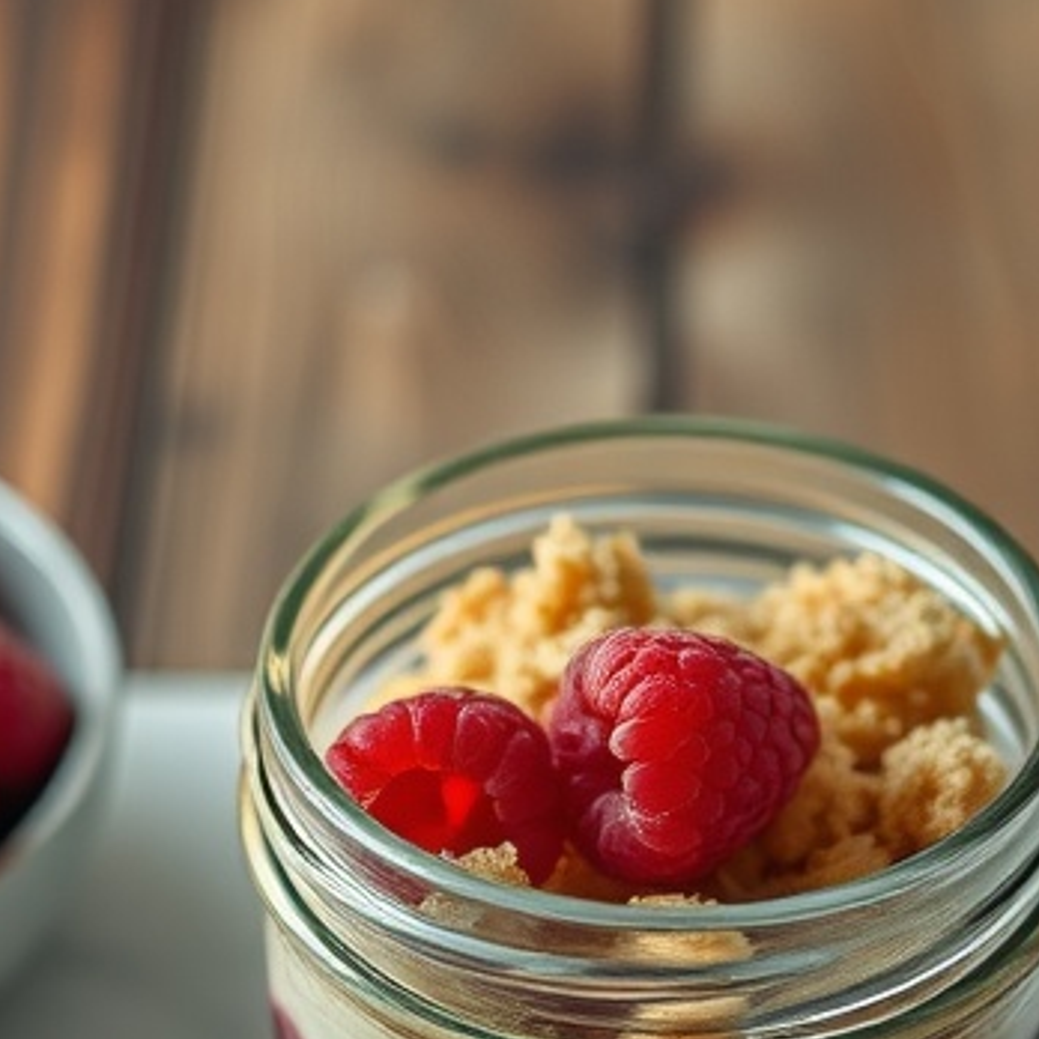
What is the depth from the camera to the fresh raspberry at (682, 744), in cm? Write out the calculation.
Opposite edges: (549, 743), (819, 743)
Actual size across the view ~ 2.2 cm
Size in pixels = 819 - 549 = 270 px
Focal length ~ 6000 px
Depth = focal length * actual size / size in pixels = 6000 * 2.2 / 270 = 48.9 cm
